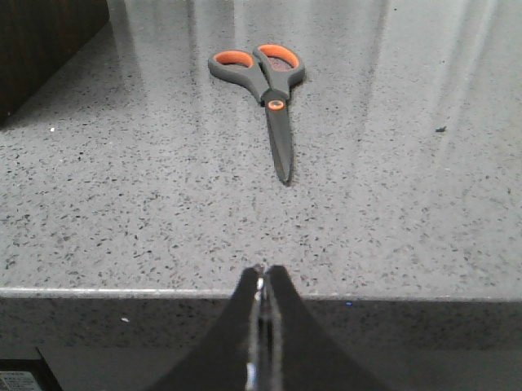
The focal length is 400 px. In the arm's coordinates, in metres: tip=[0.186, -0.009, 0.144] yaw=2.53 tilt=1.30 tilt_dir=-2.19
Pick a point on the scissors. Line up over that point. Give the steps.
Scissors: pixel (269, 83)
Going straight down, the gripper lands at: (267, 367)
Gap right in the picture ≈ 0.008 m
Gap up in the picture ≈ 0.224 m
Picture right, in the arm's axes = (cos(yaw), sin(yaw)) = (cos(2.53), sin(2.53)) = (-0.819, 0.574)
Picture up, in the arm's axes = (-sin(yaw), cos(yaw)) = (-0.574, -0.819)
Move = gap right × picture right + gap up × picture up = 0.008 × (-0.819, 0.574) + 0.224 × (-0.574, -0.819) = (-0.135, -0.179) m
New position = tip + move = (0.186, -0.009) + (-0.135, -0.179) = (0.051, -0.188) m
Distance to move = √((-0.135)² + (-0.179)²) = 0.224 m
Lined up before moving (within 0.02 m)? 0.224 ≥ 0.02, so no
